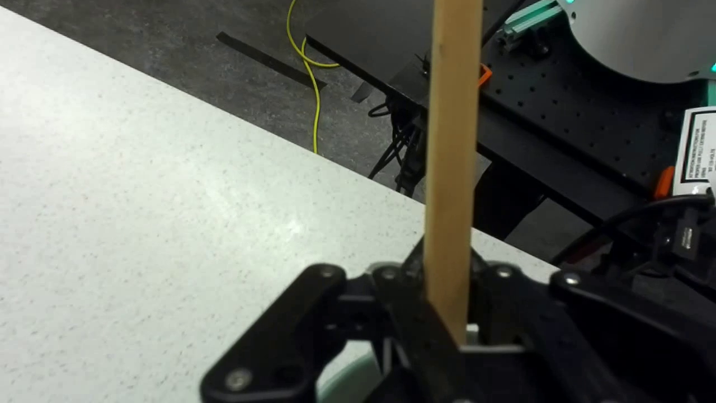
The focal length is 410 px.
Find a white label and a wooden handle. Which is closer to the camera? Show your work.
White label: pixel (695, 167), depth: about 33.7 cm
Wooden handle: pixel (446, 168), depth: about 13.5 cm
Depths: 13.5 < 33.7
Closer to the camera: wooden handle
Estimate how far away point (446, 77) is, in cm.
13.2
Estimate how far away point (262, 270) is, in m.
0.265
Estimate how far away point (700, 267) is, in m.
0.346
